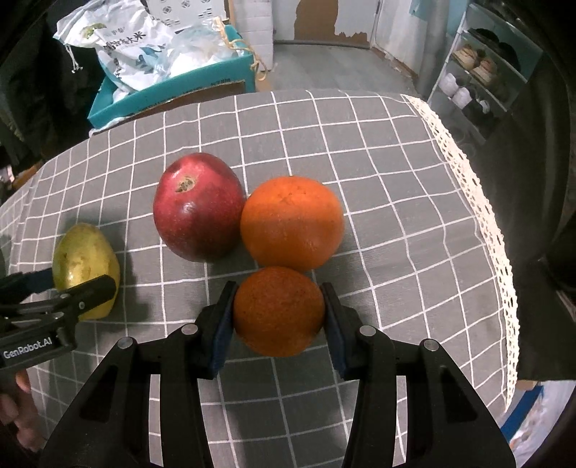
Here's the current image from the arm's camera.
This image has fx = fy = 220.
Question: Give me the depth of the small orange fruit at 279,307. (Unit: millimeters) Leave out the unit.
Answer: 87

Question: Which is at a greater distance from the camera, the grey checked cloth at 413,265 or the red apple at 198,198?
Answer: grey checked cloth

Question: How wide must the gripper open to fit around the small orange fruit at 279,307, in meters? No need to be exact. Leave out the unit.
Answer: 0.04

